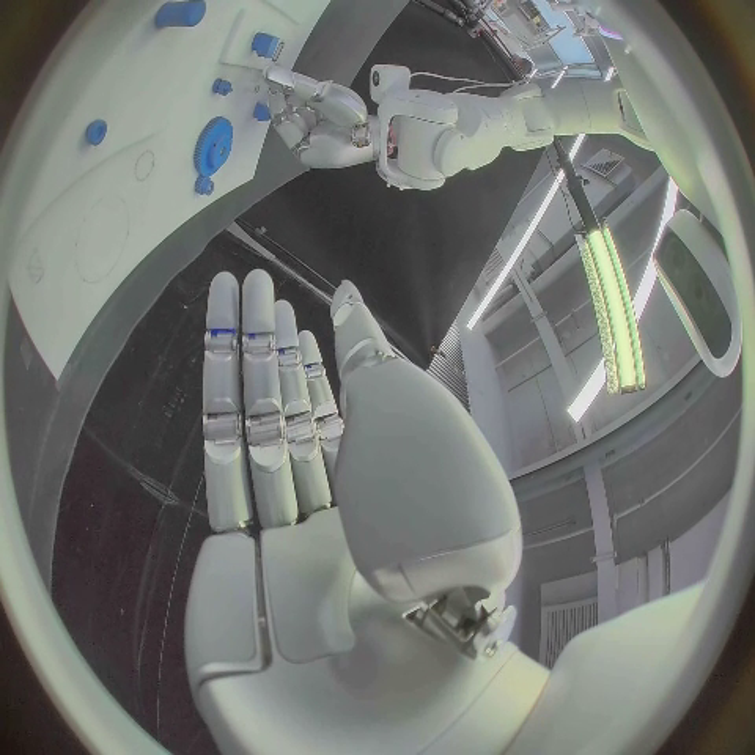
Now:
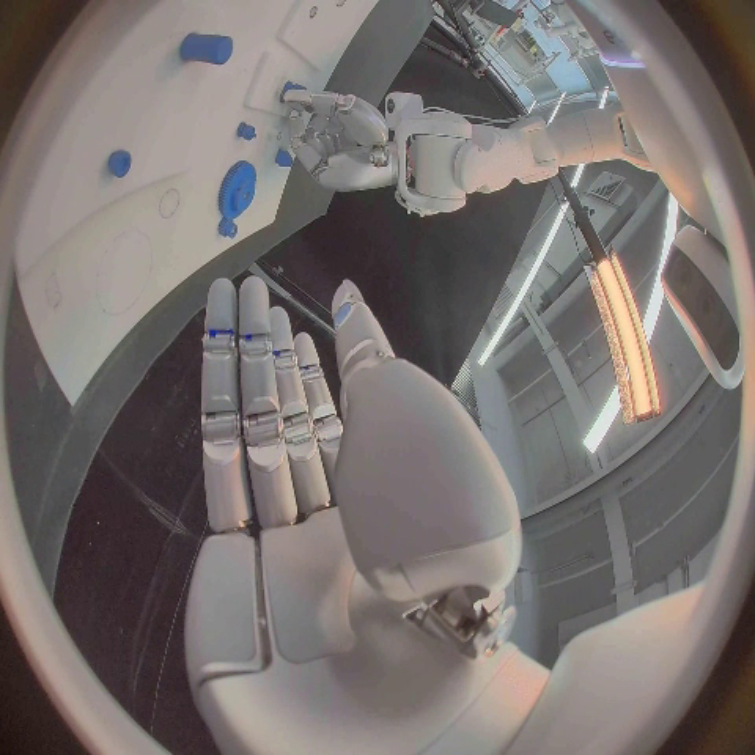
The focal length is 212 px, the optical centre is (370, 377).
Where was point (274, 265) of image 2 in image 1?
[256, 225]
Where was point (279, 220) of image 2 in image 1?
[258, 176]
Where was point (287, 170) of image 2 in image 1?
[266, 124]
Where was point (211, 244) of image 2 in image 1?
[188, 203]
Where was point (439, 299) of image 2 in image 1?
[427, 260]
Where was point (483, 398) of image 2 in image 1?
[471, 362]
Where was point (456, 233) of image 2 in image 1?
[446, 194]
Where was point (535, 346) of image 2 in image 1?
[524, 314]
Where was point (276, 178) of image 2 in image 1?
[254, 133]
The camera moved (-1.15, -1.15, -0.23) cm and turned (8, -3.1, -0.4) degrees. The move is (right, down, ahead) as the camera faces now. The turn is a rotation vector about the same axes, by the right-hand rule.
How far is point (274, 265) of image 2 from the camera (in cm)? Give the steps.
Match in image 1: (256, 225)
Lens distortion: too large to triangulate
Depth by eye ≈ 98.6 cm
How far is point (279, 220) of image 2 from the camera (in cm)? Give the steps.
Match in image 1: (258, 176)
Lens distortion: too large to triangulate
Depth by eye ≈ 38.6 cm
